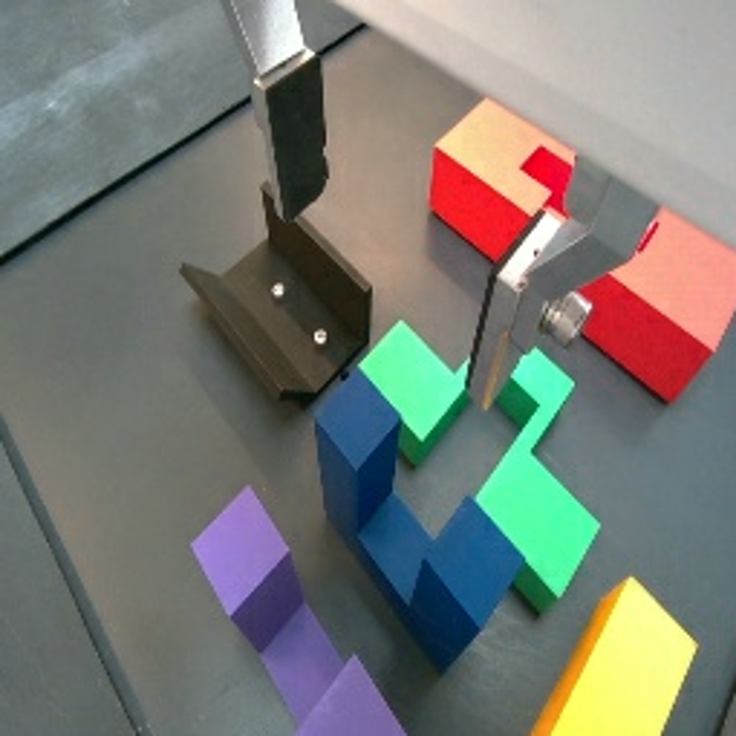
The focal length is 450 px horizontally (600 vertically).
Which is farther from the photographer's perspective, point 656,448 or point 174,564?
point 656,448

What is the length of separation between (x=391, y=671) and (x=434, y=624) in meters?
0.058

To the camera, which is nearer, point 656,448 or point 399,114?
point 656,448

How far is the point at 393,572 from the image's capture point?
0.807 feet

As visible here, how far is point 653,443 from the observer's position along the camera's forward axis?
321mm

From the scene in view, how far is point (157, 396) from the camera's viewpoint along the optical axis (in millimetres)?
332

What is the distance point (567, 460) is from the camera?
31.5cm

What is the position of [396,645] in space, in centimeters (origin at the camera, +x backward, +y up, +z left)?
(-26.3, -12.2, -1.7)

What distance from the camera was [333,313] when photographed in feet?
1.178

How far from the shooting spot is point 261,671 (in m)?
0.257

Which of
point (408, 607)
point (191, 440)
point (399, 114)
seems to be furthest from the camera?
point (399, 114)

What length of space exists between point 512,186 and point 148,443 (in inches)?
12.17

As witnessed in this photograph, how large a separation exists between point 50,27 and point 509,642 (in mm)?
527

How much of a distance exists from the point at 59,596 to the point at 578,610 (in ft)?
1.015

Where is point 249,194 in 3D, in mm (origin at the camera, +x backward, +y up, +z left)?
(-427, 124, 113)

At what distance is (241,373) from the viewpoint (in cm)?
34.2

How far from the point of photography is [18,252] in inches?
15.48

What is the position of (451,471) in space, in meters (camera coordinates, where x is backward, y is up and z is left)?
(-0.310, -0.054, -0.057)

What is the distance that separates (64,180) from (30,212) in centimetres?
3.6

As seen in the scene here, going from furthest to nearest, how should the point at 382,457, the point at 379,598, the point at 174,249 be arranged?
the point at 174,249
the point at 379,598
the point at 382,457

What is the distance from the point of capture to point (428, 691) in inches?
9.98

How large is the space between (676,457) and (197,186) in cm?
43.7
